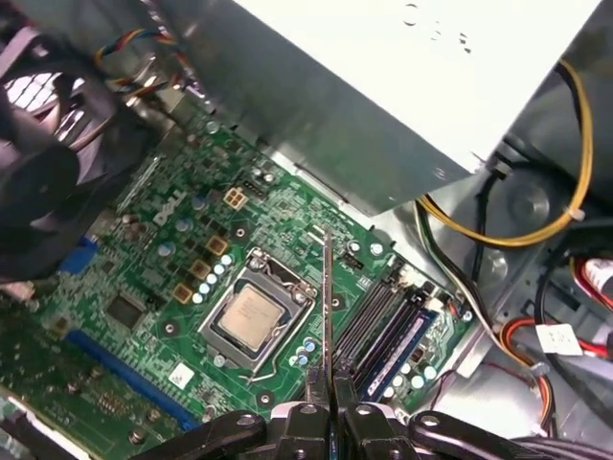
Before I go further, how long is the CPU socket at (x=262, y=306)? A rough figure will do. Say it as you would aloud.

seven centimetres

Tell me the width of the CPU socket at (x=262, y=306) in the real world. A rough figure will do. Say it as you would aloud.

five centimetres

How far into the scene is the CPU socket at (x=262, y=306), counting from the camera? A rough figure will do. Say it as you would aloud.

twenty-three centimetres

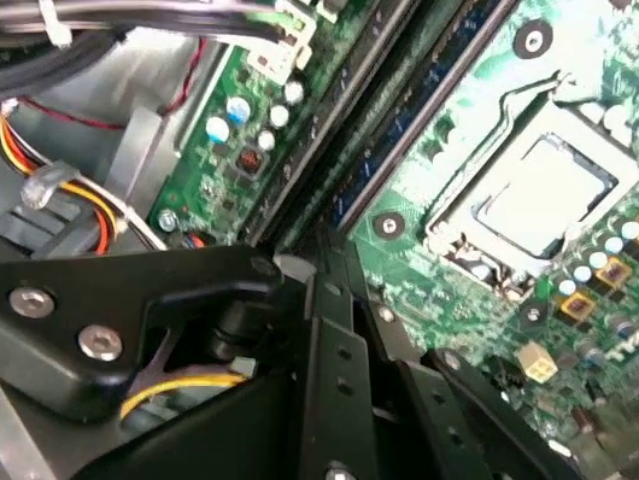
Tell me the width of the processor socket at (x=557, y=174) in the real world. A rough figure will do. Say it as you would aloud.

seven centimetres

How far into the scene is the green motherboard at (x=515, y=235), counting from the camera? A rough figure will do. Say it as you would aloud.

eighteen centimetres

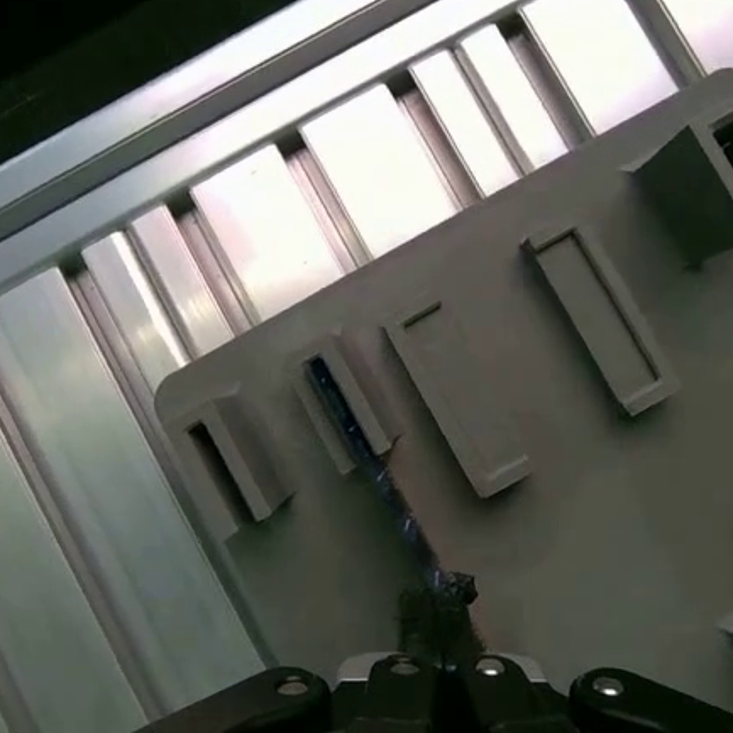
Tell me the width of the grey fixture block at (x=574, y=263) in the real world. A rough figure will do. Say it as you would aloud.

two centimetres

How far into the scene is the grey fixture block at (x=574, y=263), counting from the camera? A rough figure will do. Say it as you would aloud.

nineteen centimetres

